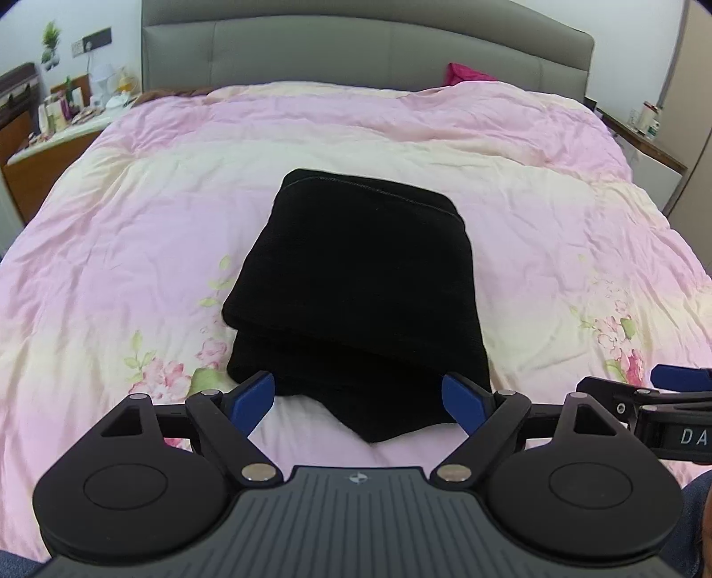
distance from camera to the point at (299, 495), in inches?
2.1 in
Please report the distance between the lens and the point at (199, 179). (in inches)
20.2 in
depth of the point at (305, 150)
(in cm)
59.9 cm
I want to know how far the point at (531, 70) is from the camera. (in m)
0.957 m
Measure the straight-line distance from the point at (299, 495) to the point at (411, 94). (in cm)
105.8 cm
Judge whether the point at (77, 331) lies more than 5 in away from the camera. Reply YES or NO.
YES
